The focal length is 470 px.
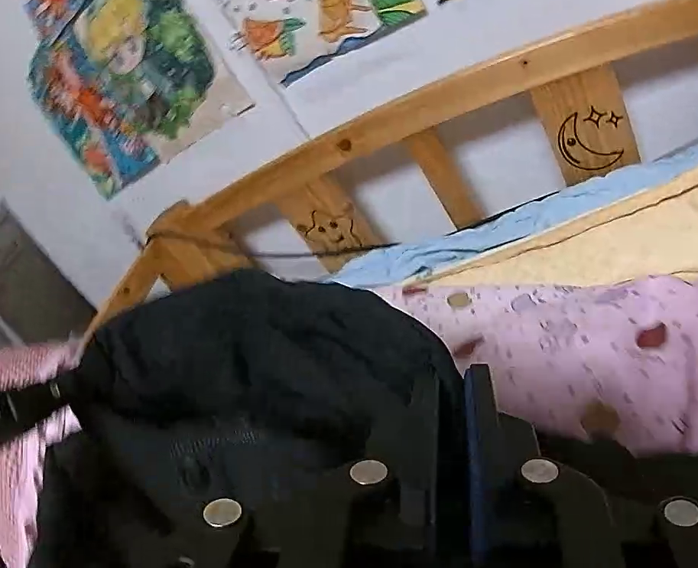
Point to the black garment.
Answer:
[256,355]

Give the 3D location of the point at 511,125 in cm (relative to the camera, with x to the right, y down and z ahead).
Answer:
(22.1, -22.1, 60.3)

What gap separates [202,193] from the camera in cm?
88.3

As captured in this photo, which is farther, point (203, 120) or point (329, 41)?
point (203, 120)

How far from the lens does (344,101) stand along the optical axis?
0.677 meters

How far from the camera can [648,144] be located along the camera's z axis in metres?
0.538

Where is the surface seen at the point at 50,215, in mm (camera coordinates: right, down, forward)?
(-826, -168, 1094)

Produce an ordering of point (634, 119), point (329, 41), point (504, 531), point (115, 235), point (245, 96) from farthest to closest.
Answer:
point (115, 235)
point (245, 96)
point (329, 41)
point (634, 119)
point (504, 531)

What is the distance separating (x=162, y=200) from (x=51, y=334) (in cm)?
119.5

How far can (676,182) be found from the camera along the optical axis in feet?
1.449

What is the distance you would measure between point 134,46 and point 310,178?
1.337 ft

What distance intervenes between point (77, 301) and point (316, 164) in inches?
43.72

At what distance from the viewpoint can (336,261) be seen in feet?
2.715

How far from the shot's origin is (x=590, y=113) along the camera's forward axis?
523 millimetres

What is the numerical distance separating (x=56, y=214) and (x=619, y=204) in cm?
126.8

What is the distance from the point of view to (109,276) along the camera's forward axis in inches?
47.25

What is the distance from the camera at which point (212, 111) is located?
749mm

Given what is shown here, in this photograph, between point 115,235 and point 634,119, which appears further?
point 115,235
